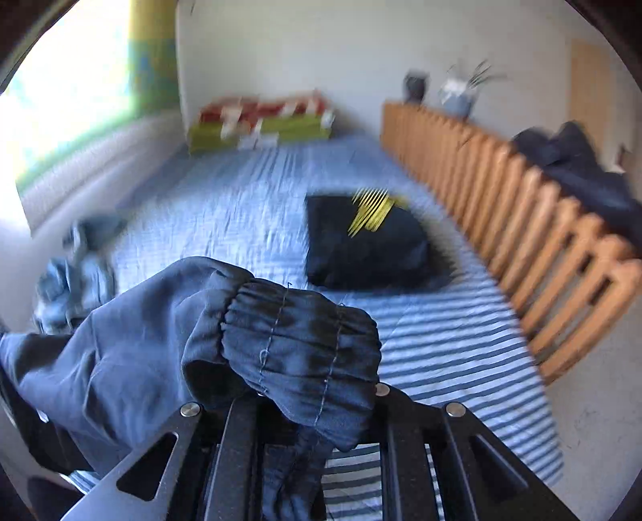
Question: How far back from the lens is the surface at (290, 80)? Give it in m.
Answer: 1.360

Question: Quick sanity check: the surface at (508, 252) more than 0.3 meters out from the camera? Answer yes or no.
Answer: Yes.

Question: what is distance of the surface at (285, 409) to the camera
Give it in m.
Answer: 0.068

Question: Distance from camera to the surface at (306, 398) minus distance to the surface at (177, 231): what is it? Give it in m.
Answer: -0.555

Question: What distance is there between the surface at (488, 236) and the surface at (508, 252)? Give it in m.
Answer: 0.087

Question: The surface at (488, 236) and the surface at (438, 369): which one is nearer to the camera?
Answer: surface at (438, 369)

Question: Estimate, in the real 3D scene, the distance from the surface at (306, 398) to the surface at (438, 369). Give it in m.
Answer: 0.347

